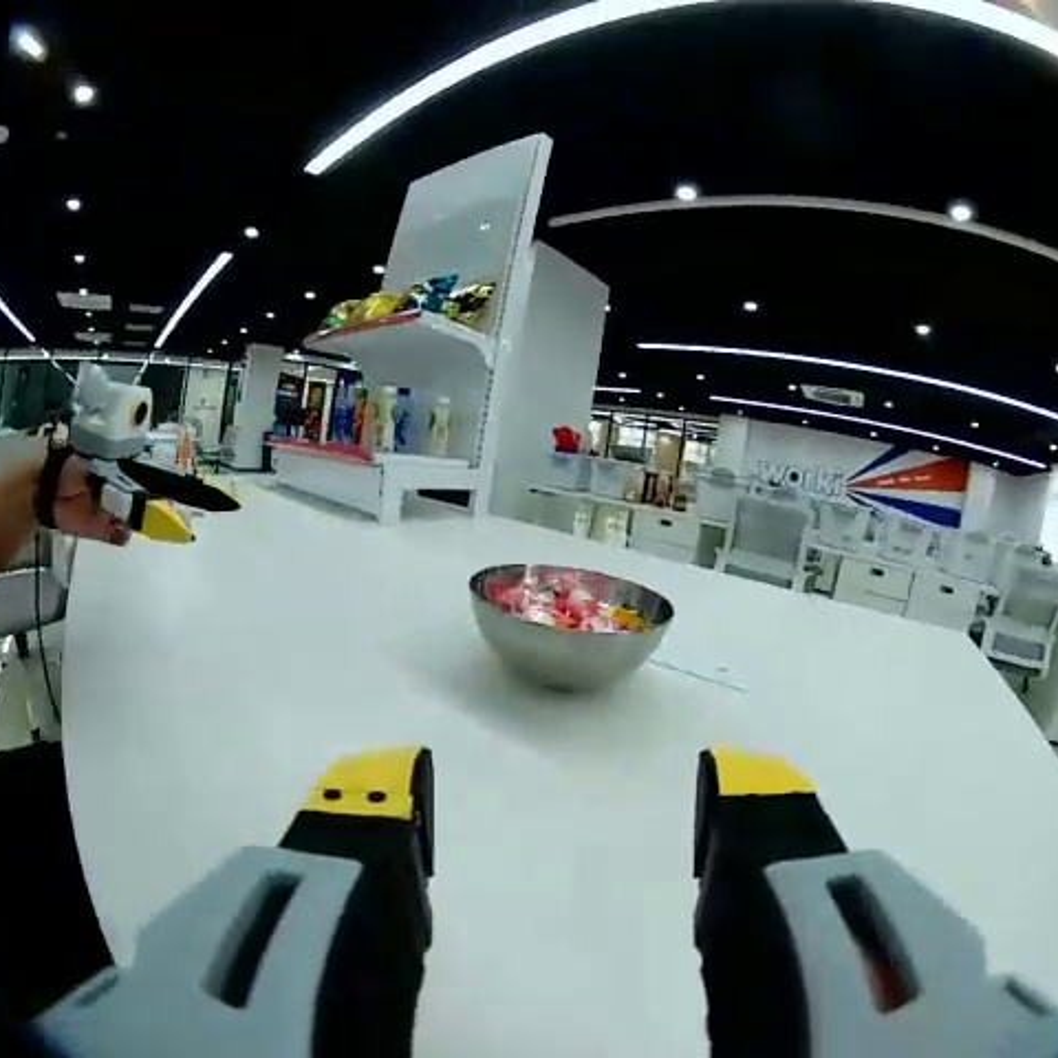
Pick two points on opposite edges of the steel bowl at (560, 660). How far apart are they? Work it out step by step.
Real size ≈ 16.6 cm
Opposite edges: (476, 622), (663, 634)
Apparent size = √((663 - 476)² + (634 - 622)²) = 187 px
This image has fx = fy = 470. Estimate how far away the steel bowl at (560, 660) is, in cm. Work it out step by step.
Depth = focal length × real size / apparent size = 470 × 16.6 / 187 = 41.7 cm
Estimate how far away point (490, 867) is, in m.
0.21
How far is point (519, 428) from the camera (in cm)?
311.7
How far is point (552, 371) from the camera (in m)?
3.30
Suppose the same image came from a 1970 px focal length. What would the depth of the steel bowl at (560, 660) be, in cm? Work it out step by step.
Depth = focal length × real size / apparent size = 1970 × 16.6 / 187 = 174.9 cm
